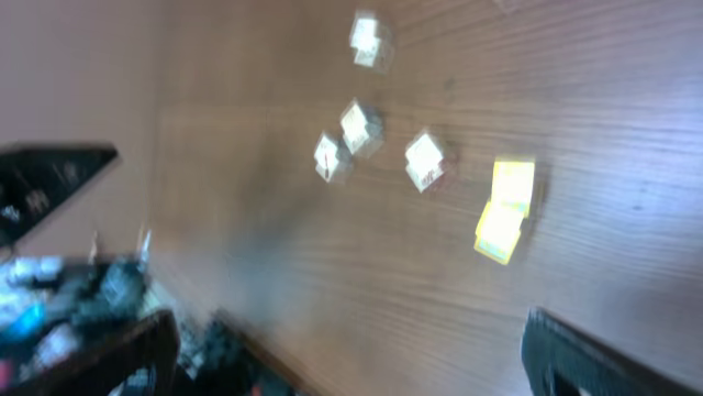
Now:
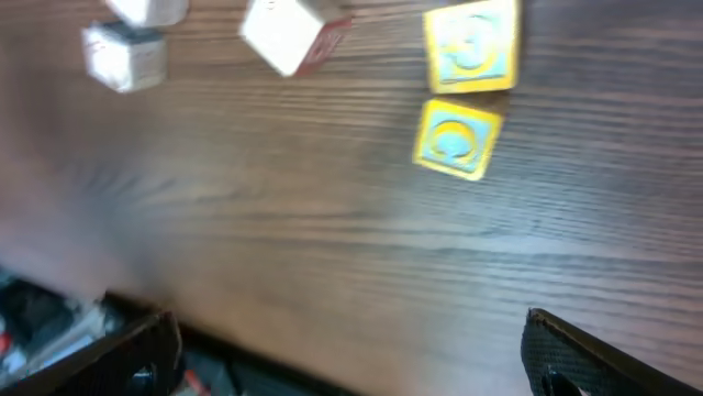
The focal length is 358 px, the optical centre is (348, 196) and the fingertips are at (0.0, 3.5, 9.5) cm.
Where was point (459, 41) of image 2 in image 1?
[506, 183]
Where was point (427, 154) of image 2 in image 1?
[482, 245]
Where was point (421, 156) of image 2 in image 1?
[478, 245]
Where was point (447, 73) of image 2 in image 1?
[499, 198]
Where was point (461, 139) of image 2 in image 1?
[500, 236]
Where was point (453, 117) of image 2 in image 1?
[498, 222]
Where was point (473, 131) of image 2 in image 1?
[507, 235]
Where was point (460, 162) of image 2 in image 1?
[498, 249]
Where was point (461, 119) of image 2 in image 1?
[503, 227]
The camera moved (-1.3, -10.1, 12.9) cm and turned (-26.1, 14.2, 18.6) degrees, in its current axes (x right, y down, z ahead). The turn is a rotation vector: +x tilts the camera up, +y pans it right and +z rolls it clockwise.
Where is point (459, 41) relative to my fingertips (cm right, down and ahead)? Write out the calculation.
Match in image 1: (506, 183)
Lens distortion: small
Without the rotation = (506, 183) rotated by (26.1, -14.2, -18.6) degrees = (384, -28)
Parallax in x = 384 − 459 = -75 px
Pixels from centre = 384 − 348 = 36 px
Depth = (focal length × move right − pixels from centre × move ahead) ÷ parallax = (358 × (-1.3) − 36 × 12.9) ÷ (-75) = (-465.4 − 464.4) ÷ (-75) = -929.8 ÷ (-75) = 12.4 cm
Right of the camera = (x − centre x) × depth ÷ focal length = (459 − 348) × 12.4 ÷ 358 = 3.8 cm
Down from the camera = (y − centre y) × depth ÷ focal length = (41 − 196) × 12.4 ÷ 358 = -5.4 cm
From the fingertips = (right, down, depth) − fingertips = (3.8, -5.4, 12.4) − (0.0, 3.5, 9.5) = (3.8, -8.9, 2.9) cm
Would closing now pinch that exact spot? no
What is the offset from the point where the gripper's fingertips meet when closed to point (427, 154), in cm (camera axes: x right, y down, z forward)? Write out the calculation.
Match in image 1: (482, 245)
Lens distortion: small
Without the rotation = (482, 245) rotated by (26.1, -14.2, -18.6) degrees = (375, 49)
Parallax in y = 49 − 154 = -105 px
Pixels from centre = 49 − 196 = -147 px
Depth = (focal length × move down − pixels from centre × move ahead) ÷ parallax = (358 × (-10.1) − (-147) × 12.9) ÷ (-105) = (-3615.8 − (-1896.3)) ÷ (-105) = -1719.5 ÷ (-105) = 16.4 cm
Right of the camera = (x − centre x) × depth ÷ focal length = (427 − 348) × 16.4 ÷ 358 = 3.6 cm
Down from the camera = (y − centre y) × depth ÷ focal length = (154 − 196) × 16.4 ÷ 358 = -1.9 cm
From the fingertips = (right, down, depth) − fingertips = (3.6, -1.9, 16.4) − (0.0, 3.5, 9.5) = (3.6, -5.4, 6.9) cm
Would closing now pinch that exact spot? no
